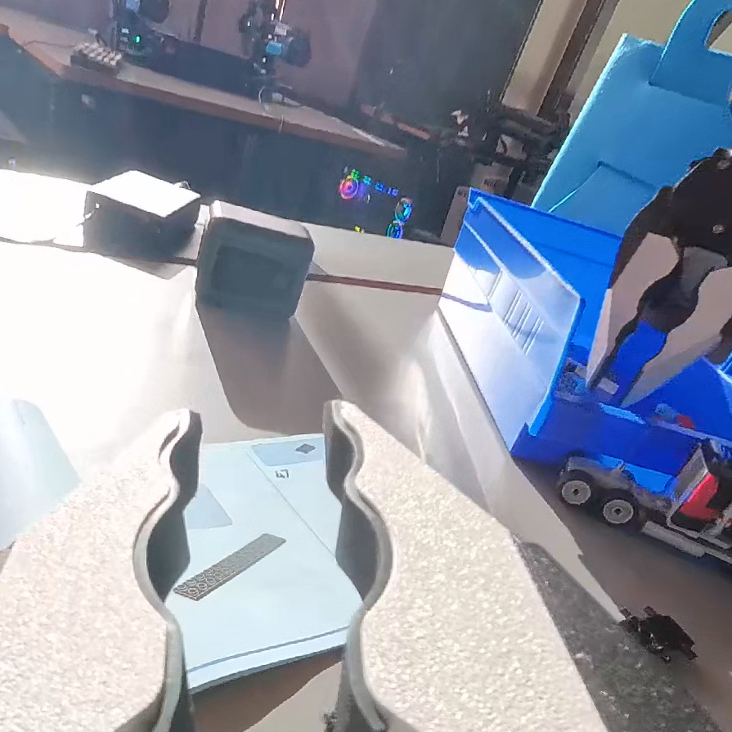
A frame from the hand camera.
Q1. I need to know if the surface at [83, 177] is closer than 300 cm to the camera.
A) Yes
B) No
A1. A

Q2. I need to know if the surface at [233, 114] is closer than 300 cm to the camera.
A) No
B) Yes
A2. B

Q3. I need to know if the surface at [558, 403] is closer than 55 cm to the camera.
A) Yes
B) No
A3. A

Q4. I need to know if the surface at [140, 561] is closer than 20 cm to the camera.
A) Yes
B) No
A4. A

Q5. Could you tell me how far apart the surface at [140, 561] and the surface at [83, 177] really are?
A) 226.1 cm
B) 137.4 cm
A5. A

